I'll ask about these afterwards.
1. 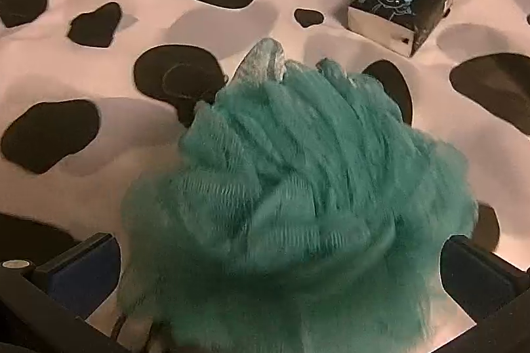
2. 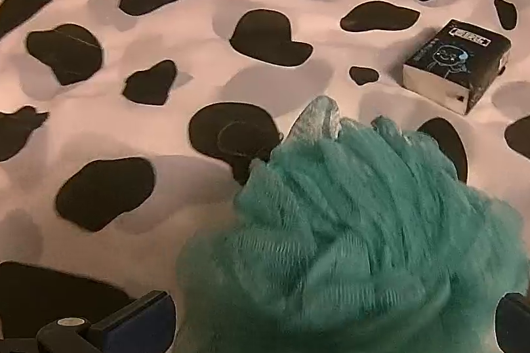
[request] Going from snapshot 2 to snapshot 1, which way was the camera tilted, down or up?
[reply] down
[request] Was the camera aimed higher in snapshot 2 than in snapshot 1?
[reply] yes
